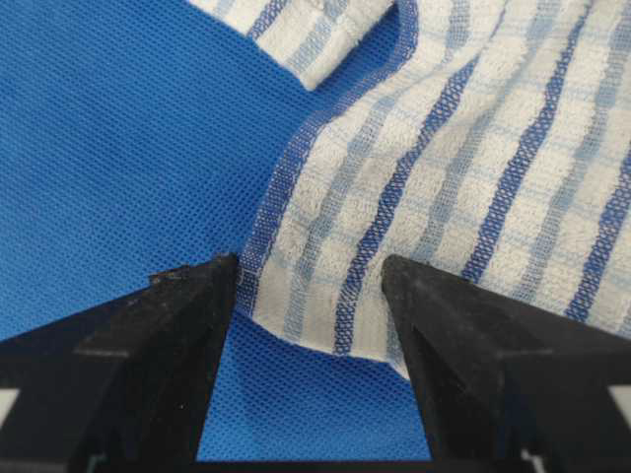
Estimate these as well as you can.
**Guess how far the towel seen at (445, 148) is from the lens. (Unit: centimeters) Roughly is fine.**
14

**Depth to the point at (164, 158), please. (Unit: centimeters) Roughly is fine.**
16

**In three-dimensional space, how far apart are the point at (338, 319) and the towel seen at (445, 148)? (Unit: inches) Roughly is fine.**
2

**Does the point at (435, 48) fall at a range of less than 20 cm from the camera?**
Yes

